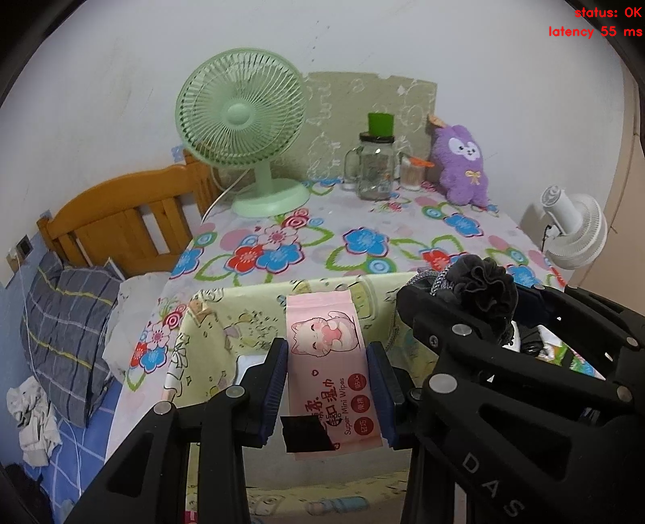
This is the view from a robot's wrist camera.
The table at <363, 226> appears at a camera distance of 16.7 inches.
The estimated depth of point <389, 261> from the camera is 13.9 inches.
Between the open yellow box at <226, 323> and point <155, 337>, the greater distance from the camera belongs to point <155, 337>.
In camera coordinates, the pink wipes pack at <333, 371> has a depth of 4.4 inches.
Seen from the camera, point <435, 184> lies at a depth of 22.1 inches.
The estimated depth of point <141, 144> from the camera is 18.0 inches.
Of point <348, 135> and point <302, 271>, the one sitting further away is point <348, 135>.
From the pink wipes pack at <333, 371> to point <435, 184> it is 23.9 inches.
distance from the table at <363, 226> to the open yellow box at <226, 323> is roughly 11.9 inches
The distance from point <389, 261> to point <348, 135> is 14.6 inches.
